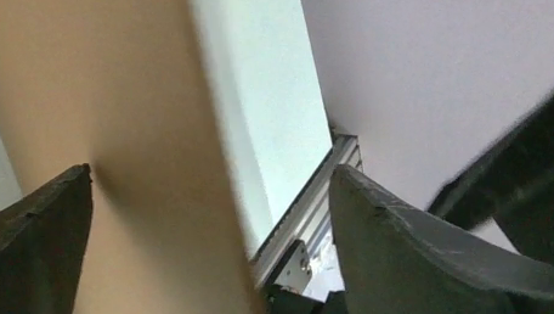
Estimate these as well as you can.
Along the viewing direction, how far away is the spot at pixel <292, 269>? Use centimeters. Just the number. 69.1
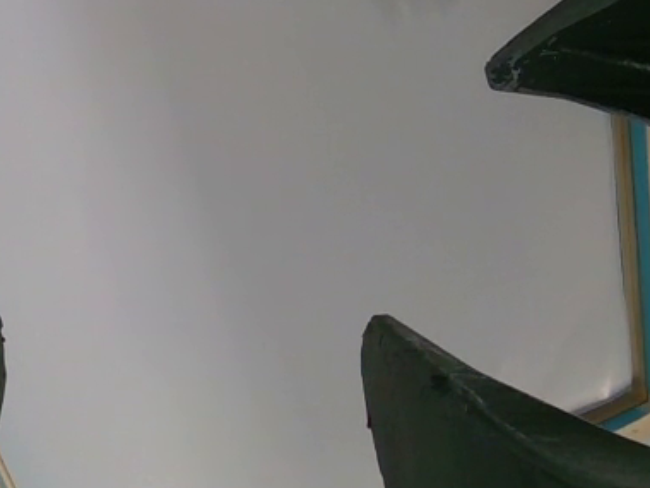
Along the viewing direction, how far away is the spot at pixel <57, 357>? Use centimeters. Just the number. 27.7
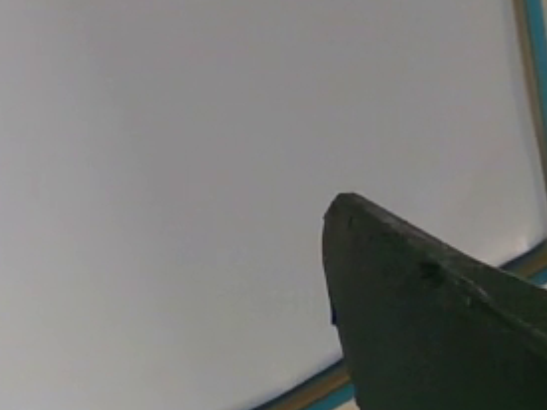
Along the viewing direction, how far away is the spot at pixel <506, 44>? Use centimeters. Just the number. 38.4
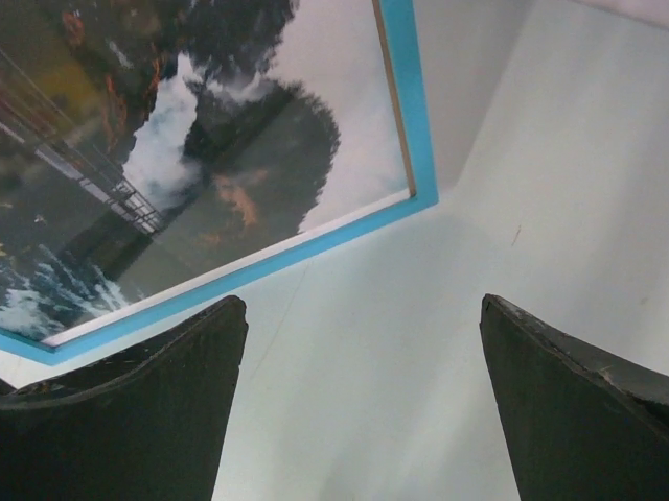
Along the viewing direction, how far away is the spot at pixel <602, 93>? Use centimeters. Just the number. 49.1
